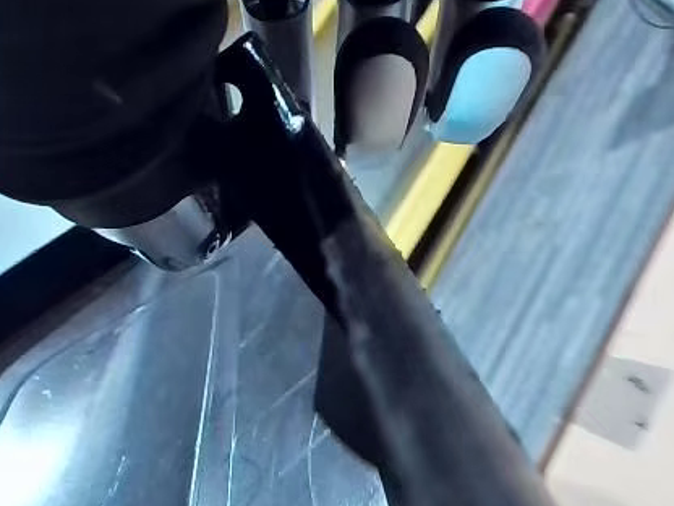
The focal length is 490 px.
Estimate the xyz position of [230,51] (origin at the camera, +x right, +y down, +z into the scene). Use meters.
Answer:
(-0.023, -0.044, 0.103)

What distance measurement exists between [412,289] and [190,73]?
52 mm

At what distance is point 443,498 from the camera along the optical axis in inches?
2.68

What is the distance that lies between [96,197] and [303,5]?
8.4 centimetres

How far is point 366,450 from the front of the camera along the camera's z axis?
0.246 ft

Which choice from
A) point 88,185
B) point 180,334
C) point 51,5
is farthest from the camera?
point 180,334

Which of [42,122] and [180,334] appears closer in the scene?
[42,122]

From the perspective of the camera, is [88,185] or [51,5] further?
[88,185]

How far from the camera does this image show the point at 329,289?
8.6 cm

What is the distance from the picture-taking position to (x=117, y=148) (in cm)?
6.4

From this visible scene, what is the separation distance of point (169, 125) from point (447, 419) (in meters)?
0.057

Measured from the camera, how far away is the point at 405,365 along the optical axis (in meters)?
0.077

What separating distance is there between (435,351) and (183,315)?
0.063 m

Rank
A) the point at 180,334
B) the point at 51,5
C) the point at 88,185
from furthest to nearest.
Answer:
1. the point at 180,334
2. the point at 88,185
3. the point at 51,5

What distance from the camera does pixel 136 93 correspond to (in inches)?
2.23

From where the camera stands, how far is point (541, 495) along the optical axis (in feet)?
0.242

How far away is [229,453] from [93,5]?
8.1 cm

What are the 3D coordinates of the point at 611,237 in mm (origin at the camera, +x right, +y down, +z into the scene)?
(537, -34, 1036)

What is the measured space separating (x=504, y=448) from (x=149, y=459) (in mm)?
74

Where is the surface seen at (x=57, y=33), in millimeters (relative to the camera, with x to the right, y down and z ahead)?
(-28, -22, 45)

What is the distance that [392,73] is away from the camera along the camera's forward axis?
109mm

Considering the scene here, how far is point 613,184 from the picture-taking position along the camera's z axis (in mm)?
1127
